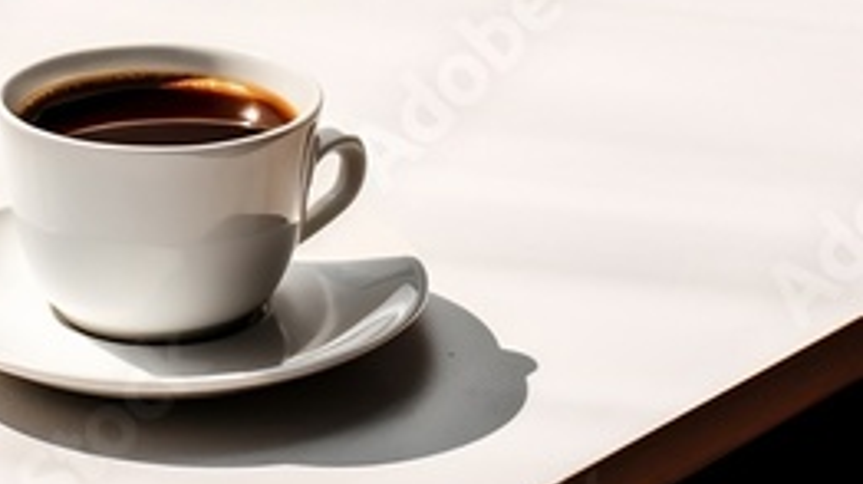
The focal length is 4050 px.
A string stretched from the black coffee @ (x=156, y=110) to the cup handle @ (x=340, y=182) would measure 5.7 centimetres.
A gripper closing on the white coffee cup @ (x=169, y=192) needs an opening of about 9.7 centimetres.
The cup handle has a depth from the camera of 117.2 centimetres.
The range from the camera to the white coffee cup @ (x=169, y=192) is 111.3 centimetres.
